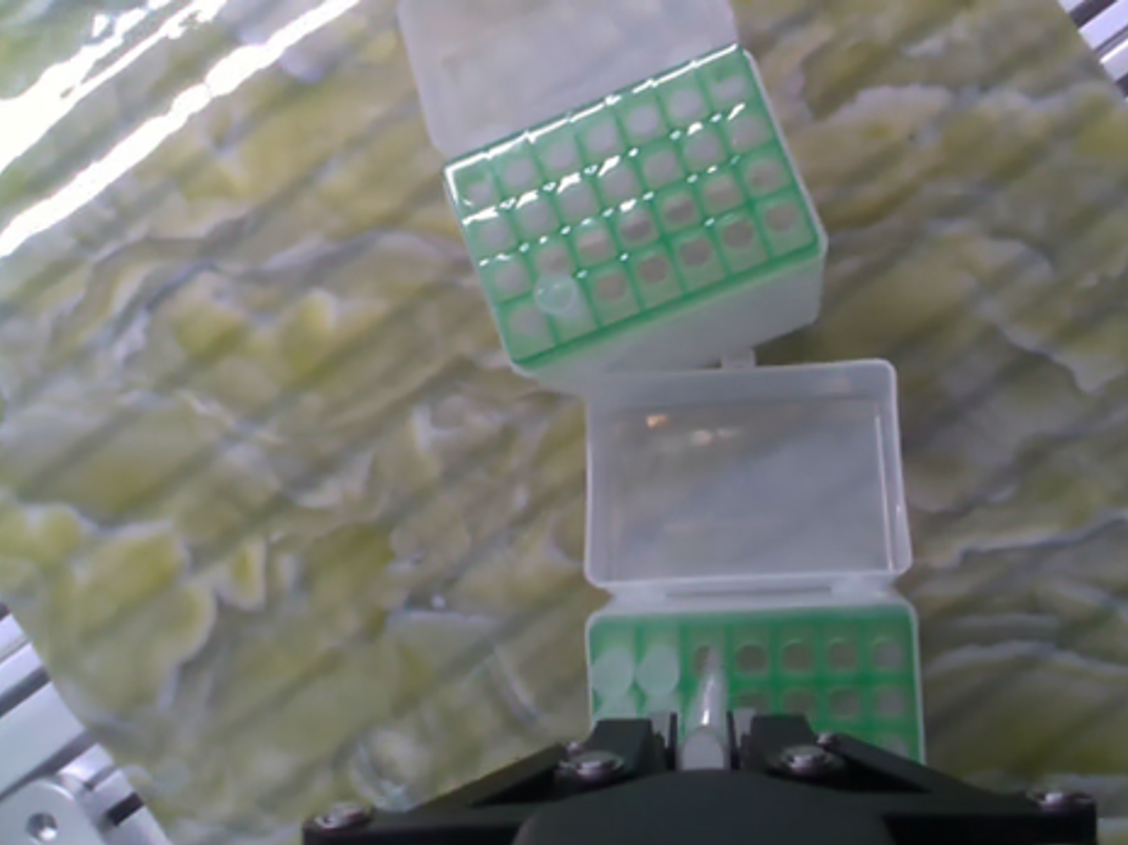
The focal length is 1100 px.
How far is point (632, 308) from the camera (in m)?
0.404
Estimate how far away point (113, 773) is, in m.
0.565
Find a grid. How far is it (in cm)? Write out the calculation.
Location: (634, 208)
Edges: (477, 270), (783, 149)
Size in pixels = √((783 − 477)² + (270 − 149)²) = 329 px
Physical size ≈ 12.1 cm
Depth = focal length × physical size / size in pixels = 1100 × 12.1 / 329 = 40.5 cm
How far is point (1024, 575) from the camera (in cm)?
53.8
